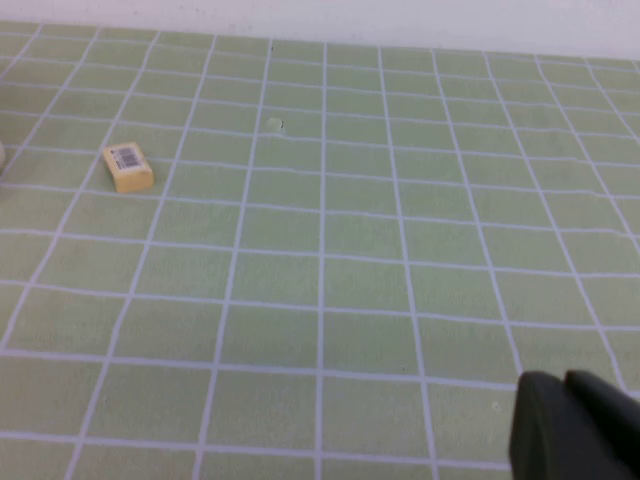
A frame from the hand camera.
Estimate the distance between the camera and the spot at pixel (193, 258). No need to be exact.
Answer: 34 cm
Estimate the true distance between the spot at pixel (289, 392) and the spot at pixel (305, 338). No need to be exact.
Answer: 3 cm
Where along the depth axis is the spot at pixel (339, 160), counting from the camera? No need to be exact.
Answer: 43 cm
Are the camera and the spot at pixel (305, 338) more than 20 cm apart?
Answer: yep
